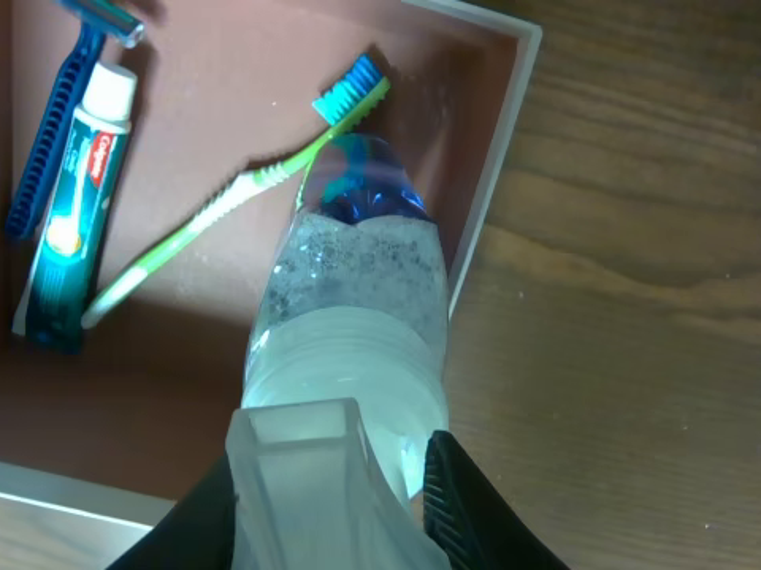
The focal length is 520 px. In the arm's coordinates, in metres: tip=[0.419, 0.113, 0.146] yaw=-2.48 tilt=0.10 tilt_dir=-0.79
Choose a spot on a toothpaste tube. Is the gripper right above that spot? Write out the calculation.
Toothpaste tube: at (53, 303)
Spot straight below the gripper: (351, 250)
Gap right in the image ≈ -0.141 m
Gap up in the image ≈ -0.025 m
Image right, in the arm's axes = (cos(yaw), sin(yaw)) = (cos(-2.48), sin(-2.48)) = (-0.789, -0.614)
Image up, in the arm's axes = (-sin(yaw), cos(yaw)) = (0.614, -0.789)
Move = gap right · image right + gap up · image up = -0.141 · (-0.789, -0.614) + (-0.025) · (0.614, -0.789) = (0.096, 0.106) m
Goal = tip + move = (0.419, 0.113) + (0.096, 0.106) = (0.515, 0.219) m
Distance to move = √(0.096² + 0.106²) = 0.143 m
Lined up (within 0.02 m)? 0.143 ≥ 0.02, so no
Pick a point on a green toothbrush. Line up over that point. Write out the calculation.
Green toothbrush: at (347, 102)
Spot straight below the gripper: (351, 250)
Gap right in the image ≈ -0.002 m
Gap up in the image ≈ 0.066 m
Image right, in the arm's axes = (cos(yaw), sin(yaw)) = (cos(-2.48), sin(-2.48)) = (-0.789, -0.614)
Image up, in the arm's axes = (-sin(yaw), cos(yaw)) = (0.614, -0.789)
Move = gap right · image right + gap up · image up = -0.002 · (-0.789, -0.614) + 0.066 · (0.614, -0.789) = (0.042, -0.051) m
Goal = tip + move = (0.419, 0.113) + (0.042, -0.051) = (0.461, 0.062) m
Distance to move = √(0.042² + (-0.051)²) = 0.066 m
Lined up to begin with (within 0.02 m)? 0.066 ≥ 0.02, so no
